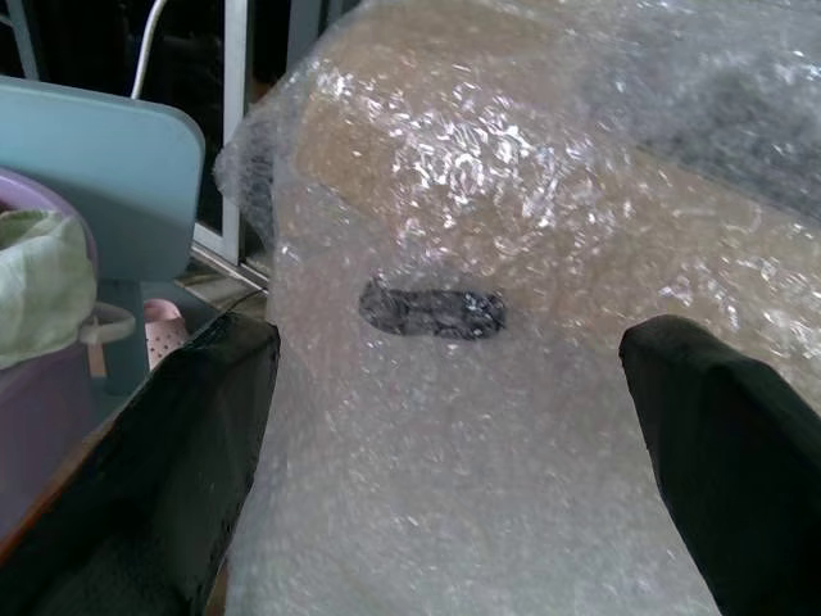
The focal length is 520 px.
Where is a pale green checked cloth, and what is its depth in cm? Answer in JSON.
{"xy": [46, 270], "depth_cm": 32.0}
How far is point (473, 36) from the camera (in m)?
0.155
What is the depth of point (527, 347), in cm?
16.0
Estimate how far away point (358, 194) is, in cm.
18.3
